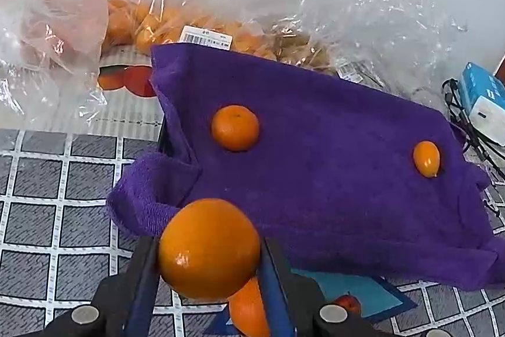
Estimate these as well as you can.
Going by the photo, to move the purple towel at (328, 180) to where the orange at (208, 248) is, would you go right or left?
Answer: left
Is the orange at (208, 248) too wide to fit in a gripper that opens to 5.7 centimetres? (yes/no)
Answer: no
Looking from the grey checked cloth at (10, 243) in the image, is the tangerine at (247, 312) up or down?
Answer: down
Going by the image alone, is the grey checked cloth at (10, 243) on the right or the left of the orange at (208, 248)?
Answer: left
